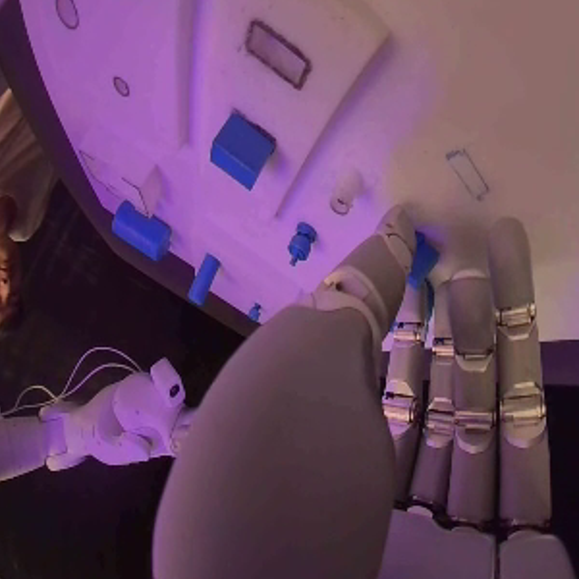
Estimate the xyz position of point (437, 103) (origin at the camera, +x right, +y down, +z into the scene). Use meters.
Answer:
(0.044, -0.052, 0.070)

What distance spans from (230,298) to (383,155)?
0.872ft

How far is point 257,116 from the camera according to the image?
4.12 inches

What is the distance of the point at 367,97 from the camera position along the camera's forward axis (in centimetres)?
8.3

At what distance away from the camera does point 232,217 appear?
0.196 meters

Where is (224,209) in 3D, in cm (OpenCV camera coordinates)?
(-4.9, -4.8, 19.3)

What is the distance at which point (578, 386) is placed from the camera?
0.116m

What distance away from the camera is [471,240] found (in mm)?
99

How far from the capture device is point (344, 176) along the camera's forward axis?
0.369ft

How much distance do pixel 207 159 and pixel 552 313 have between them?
0.206 meters

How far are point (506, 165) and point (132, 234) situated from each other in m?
0.310

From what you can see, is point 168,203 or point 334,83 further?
point 168,203

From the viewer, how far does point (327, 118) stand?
9.0 centimetres

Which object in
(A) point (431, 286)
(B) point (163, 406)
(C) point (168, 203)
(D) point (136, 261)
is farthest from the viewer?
(D) point (136, 261)

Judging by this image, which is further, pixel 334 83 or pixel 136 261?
pixel 136 261

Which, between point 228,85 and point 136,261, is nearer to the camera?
point 228,85

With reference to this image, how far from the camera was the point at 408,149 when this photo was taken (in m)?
0.089

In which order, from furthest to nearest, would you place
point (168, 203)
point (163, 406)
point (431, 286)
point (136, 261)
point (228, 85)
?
1. point (136, 261)
2. point (163, 406)
3. point (168, 203)
4. point (431, 286)
5. point (228, 85)

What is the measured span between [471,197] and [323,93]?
6.5 centimetres

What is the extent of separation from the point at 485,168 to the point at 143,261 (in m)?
0.639

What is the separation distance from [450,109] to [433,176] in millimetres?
26

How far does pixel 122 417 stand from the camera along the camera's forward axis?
1.049 ft

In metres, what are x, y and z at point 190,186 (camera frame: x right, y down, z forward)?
(-0.077, -0.064, 0.194)
